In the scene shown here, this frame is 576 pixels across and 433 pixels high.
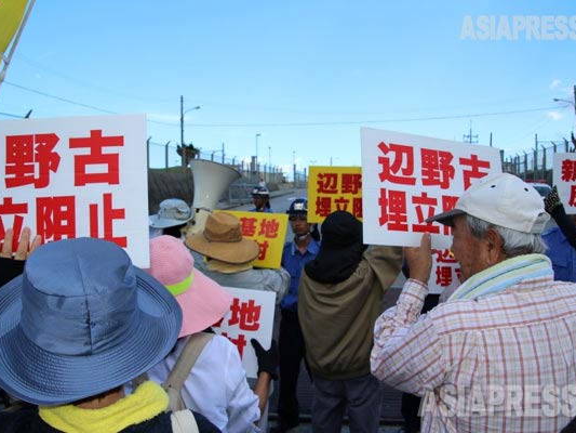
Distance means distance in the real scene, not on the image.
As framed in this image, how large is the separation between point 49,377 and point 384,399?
373cm

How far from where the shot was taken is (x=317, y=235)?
553 cm

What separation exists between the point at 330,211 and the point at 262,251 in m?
0.77

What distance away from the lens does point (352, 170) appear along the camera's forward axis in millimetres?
4485

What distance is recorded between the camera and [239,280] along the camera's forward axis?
9.70 ft

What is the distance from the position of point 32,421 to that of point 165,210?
3.46 metres

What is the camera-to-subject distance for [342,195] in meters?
4.35

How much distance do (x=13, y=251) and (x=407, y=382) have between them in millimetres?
1543

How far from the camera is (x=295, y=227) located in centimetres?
431

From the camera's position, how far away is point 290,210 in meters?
4.54

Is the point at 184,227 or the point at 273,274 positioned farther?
the point at 184,227

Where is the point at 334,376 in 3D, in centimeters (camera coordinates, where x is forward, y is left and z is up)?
(281, -27, -94)

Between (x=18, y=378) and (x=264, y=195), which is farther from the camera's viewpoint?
(x=264, y=195)

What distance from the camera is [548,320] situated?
1.40 m

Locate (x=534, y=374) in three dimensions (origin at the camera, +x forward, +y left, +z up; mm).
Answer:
(1382, -707, -452)

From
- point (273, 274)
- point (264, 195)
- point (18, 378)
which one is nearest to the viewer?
point (18, 378)

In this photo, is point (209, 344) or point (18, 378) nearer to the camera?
point (18, 378)

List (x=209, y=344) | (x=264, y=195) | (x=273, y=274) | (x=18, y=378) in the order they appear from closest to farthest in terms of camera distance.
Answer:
(x=18, y=378), (x=209, y=344), (x=273, y=274), (x=264, y=195)

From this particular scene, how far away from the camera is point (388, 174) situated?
241 cm

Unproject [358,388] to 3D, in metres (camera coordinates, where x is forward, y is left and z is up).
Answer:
(2.81, -0.41, -1.01)

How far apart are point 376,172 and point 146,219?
1.13 metres

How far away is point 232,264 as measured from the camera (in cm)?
295

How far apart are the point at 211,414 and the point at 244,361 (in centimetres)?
111
